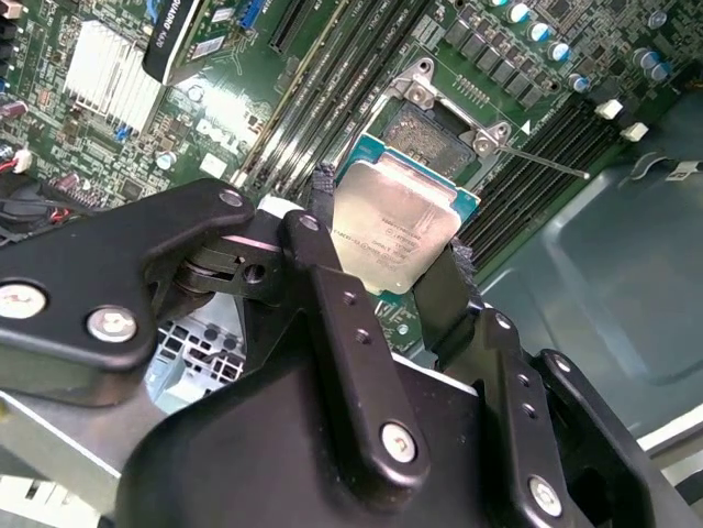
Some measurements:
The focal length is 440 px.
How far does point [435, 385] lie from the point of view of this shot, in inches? Maybe 3.5in.
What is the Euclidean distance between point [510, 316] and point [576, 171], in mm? I'd say 91mm.
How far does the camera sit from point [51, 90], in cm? It's roughly 24.1cm from the lens.
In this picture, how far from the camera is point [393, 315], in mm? Roughly 314mm.
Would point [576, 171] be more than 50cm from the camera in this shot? No.
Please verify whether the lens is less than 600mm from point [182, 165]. Yes.
